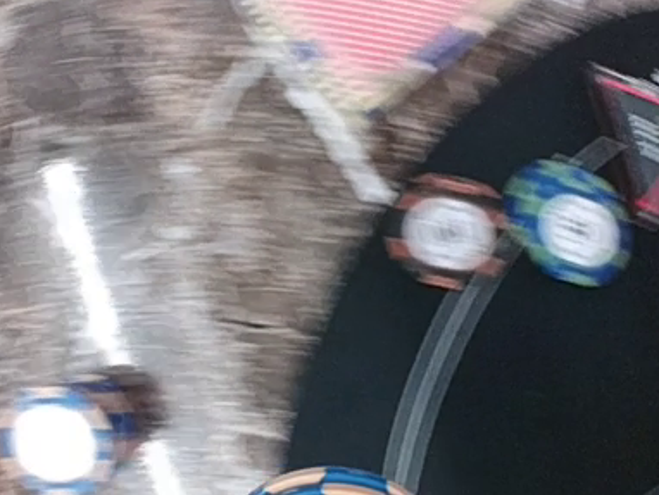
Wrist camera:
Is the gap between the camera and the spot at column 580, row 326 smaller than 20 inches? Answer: yes
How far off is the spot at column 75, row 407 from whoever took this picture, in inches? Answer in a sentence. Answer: Looking through the camera, the spot at column 75, row 407 is about 7.0 inches away.
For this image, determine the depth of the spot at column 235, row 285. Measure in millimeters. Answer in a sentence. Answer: The spot at column 235, row 285 has a depth from the camera of 222 millimeters.
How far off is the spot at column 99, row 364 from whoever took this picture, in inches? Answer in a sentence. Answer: Looking through the camera, the spot at column 99, row 364 is about 8.6 inches away.
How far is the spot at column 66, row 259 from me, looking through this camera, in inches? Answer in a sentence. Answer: The estimated depth of the spot at column 66, row 259 from the camera is 8.7 inches.
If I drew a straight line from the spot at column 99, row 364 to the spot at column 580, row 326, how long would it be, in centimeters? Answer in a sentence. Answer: distance from the spot at column 99, row 364 to the spot at column 580, row 326 is roughly 19.1 centimeters
